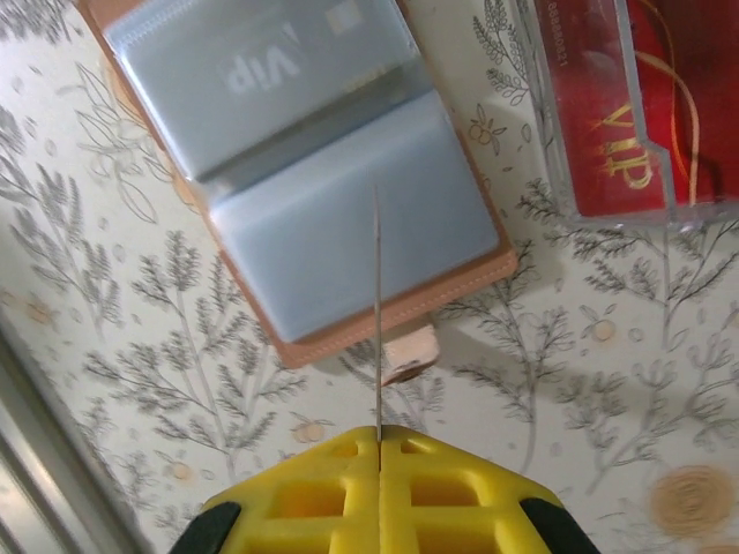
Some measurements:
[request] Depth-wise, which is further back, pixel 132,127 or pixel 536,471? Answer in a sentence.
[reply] Pixel 536,471 sits farther back.
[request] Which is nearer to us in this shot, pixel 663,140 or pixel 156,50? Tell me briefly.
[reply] Looks like pixel 663,140.
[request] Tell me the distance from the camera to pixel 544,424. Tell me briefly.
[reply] Estimated at 198 millimetres.
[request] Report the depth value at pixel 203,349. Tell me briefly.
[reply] 197 millimetres.
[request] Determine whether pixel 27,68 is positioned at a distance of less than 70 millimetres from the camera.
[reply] No
